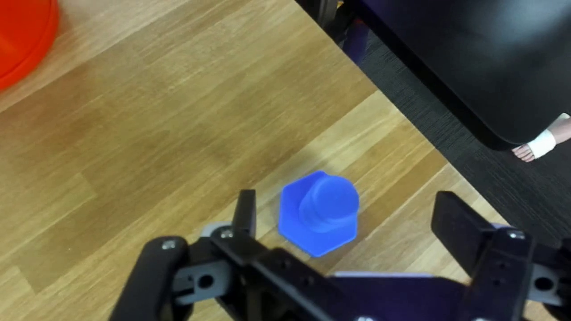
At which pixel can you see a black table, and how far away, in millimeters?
(482,67), 231 millimeters

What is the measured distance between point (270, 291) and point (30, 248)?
173 millimetres

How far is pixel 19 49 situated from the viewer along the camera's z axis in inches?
7.73

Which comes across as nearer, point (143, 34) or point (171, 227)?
point (171, 227)

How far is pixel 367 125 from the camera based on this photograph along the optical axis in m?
0.222

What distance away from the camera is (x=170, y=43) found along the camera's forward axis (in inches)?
8.98

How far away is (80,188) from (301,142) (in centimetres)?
13.8

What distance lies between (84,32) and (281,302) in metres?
0.234

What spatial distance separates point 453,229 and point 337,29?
0.203m

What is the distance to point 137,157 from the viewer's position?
204mm

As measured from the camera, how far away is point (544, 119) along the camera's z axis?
22.4 cm

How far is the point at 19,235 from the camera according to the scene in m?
0.187

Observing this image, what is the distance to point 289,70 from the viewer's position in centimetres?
22.9

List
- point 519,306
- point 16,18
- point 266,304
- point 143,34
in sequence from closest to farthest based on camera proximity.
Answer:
point 519,306 < point 266,304 < point 16,18 < point 143,34

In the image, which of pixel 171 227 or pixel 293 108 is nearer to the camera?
pixel 171 227

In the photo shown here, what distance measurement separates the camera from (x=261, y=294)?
0.094m

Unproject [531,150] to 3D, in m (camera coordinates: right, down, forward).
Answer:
(0.793, -0.038, 1.054)

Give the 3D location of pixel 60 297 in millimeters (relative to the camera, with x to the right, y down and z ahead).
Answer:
(-123, 75, 180)
